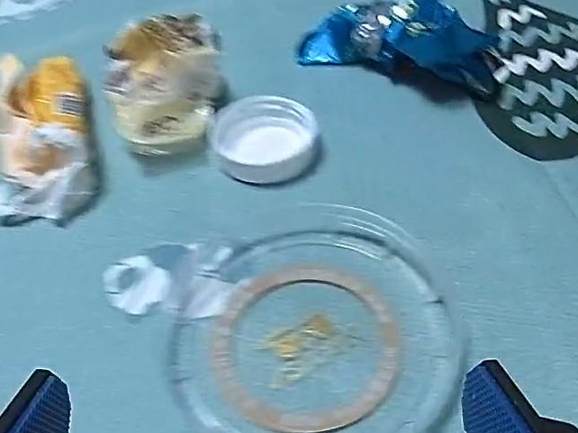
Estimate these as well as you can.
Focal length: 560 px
Give me the width of the white round bottle cap, please. Tell me briefly.
=> Somewhere near 0.042 m.
What's the distance to the white round bottle cap from the camera position? Tell me briefly.
=> Looks like 0.216 m.
Calculate the distance from the white round bottle cap near (263, 139) to the shiny blue foil wrapper near (423, 32). Tell me briefly.
=> Just about 0.078 m.
